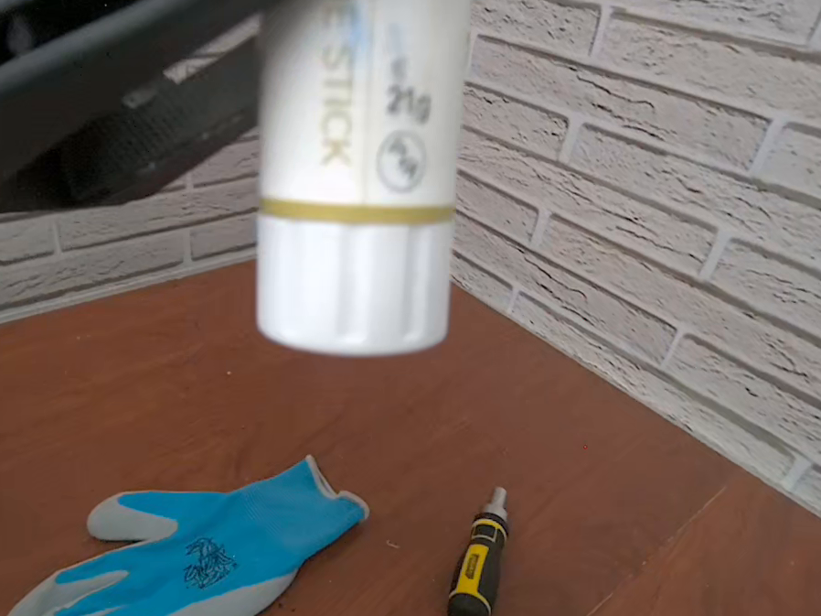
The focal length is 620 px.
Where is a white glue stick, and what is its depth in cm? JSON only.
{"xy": [367, 40], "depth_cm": 6.3}
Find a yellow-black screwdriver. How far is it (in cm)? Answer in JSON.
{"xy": [471, 605], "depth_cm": 37.4}
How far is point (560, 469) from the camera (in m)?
0.515
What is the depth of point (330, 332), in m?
0.071
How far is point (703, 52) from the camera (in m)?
0.520
